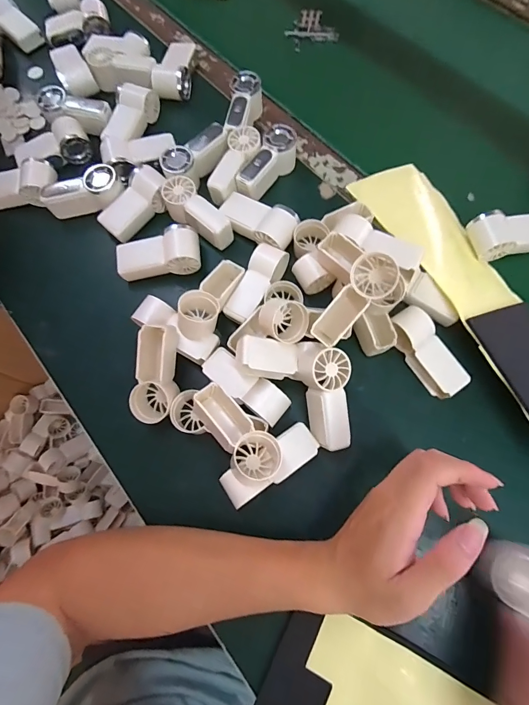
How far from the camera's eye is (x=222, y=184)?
0.42 meters

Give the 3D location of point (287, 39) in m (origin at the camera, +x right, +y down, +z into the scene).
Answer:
(0.036, -0.491, 0.556)

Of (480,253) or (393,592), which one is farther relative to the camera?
(480,253)

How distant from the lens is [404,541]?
24.5 cm

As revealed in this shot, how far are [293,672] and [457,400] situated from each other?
27.8cm

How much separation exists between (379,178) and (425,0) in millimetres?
413

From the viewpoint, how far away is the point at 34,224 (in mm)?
456

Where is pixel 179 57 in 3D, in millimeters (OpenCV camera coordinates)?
(-121, -419, 505)

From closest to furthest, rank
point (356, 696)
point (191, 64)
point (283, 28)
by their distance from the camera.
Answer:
point (356, 696) → point (191, 64) → point (283, 28)

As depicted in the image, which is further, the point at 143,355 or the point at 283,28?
the point at 283,28

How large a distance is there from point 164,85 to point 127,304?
31.3 centimetres

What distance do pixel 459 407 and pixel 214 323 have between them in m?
0.26

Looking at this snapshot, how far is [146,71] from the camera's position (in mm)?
484

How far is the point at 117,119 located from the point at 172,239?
0.21 m

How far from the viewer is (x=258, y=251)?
0.39 meters

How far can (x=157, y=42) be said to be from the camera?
0.53 metres

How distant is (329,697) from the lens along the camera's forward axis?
311mm

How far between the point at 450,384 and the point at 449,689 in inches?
9.73

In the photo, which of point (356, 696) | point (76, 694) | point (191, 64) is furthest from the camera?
point (191, 64)

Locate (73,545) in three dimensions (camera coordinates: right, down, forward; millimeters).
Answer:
(-157, 158, 313)

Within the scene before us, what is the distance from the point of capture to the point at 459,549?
235 mm

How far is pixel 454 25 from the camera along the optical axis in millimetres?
570

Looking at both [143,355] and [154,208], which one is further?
[154,208]
